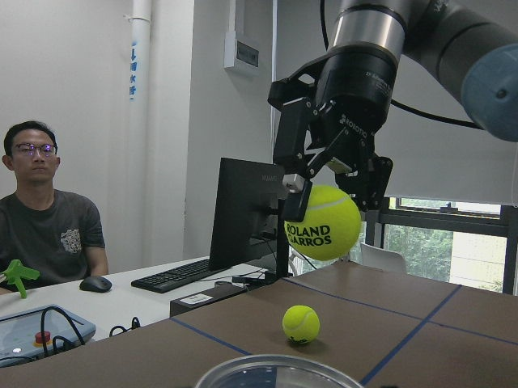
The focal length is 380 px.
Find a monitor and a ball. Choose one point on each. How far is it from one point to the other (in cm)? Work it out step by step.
Monitor: at (247, 229), depth: about 117.7 cm
Ball: at (326, 234), depth: about 33.7 cm
Difference across the image: about 12.2 cm
Depth difference = 117.7 - 33.7 = 84.0 cm
Straight-line distance = sqrt(difference across the image^2 + depth difference^2) = sqrt(12.2^2 + 84.0^2) = 84.9 cm
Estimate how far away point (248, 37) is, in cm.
271.3
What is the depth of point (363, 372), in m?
0.598
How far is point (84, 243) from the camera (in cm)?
156.5
